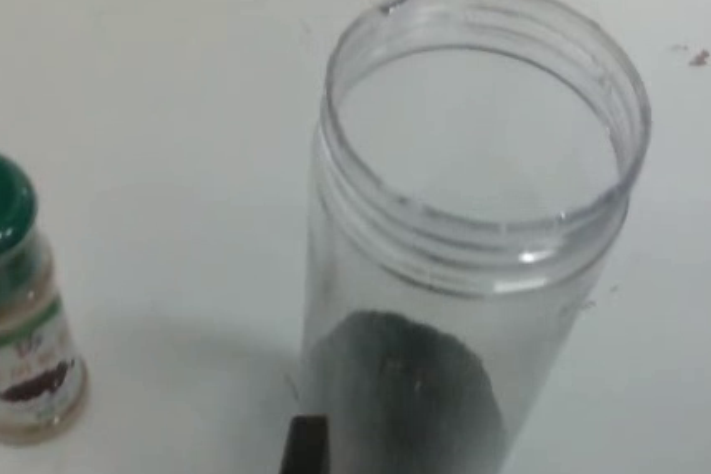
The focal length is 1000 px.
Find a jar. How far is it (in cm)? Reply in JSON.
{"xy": [473, 252], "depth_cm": 17.5}
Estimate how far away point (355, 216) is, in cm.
18.2
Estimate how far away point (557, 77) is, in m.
0.200
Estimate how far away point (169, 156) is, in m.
0.392
